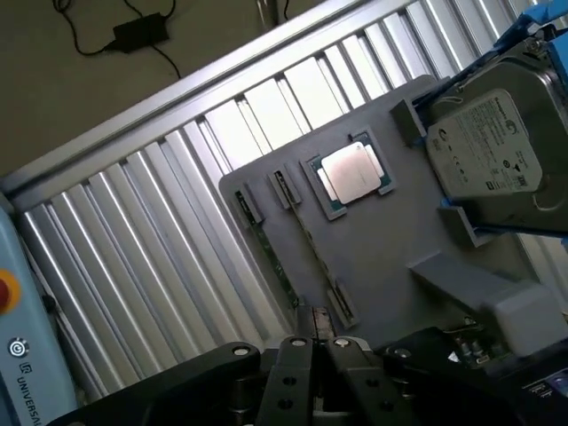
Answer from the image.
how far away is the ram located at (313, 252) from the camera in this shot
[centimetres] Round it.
30 centimetres
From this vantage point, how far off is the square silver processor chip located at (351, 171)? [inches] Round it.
11 inches
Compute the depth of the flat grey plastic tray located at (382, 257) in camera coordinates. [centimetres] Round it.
30 centimetres
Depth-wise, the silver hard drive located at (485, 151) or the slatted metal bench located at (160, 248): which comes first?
the silver hard drive
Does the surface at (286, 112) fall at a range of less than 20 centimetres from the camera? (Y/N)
N
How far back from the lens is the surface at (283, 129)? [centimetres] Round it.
31 centimetres
